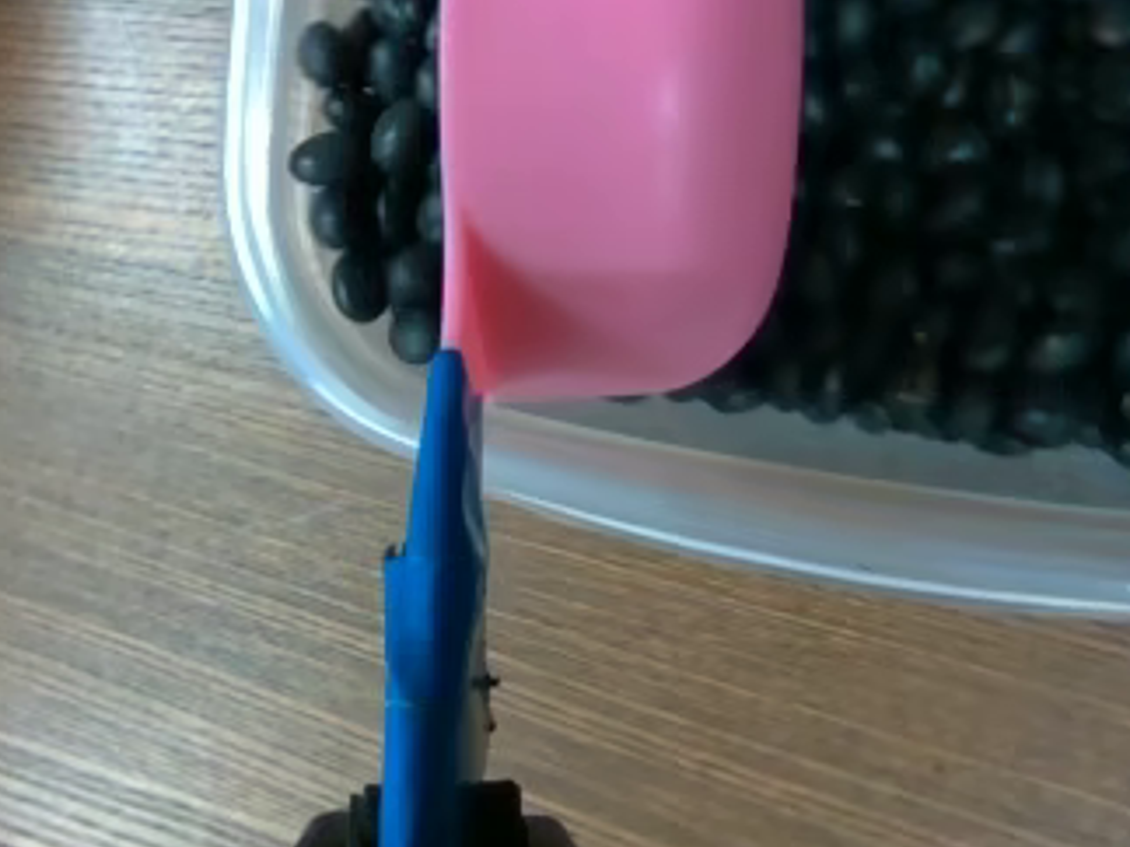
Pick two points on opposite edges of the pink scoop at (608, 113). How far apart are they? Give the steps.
True span ~ 3.6 cm
Opposite edges: (442, 113), (799, 113)
Span in pixels = 799 - 442 = 357 px
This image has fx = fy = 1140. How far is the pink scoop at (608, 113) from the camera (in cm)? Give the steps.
Depth = focal length * true span / span in pixels = 1140 * 3.6 / 357 = 11.5 cm
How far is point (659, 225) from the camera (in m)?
0.109
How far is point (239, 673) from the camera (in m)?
0.249
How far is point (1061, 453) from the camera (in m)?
0.154
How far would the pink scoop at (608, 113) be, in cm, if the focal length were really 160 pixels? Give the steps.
Depth = focal length * true span / span in pixels = 160 * 3.6 / 357 = 1.6 cm
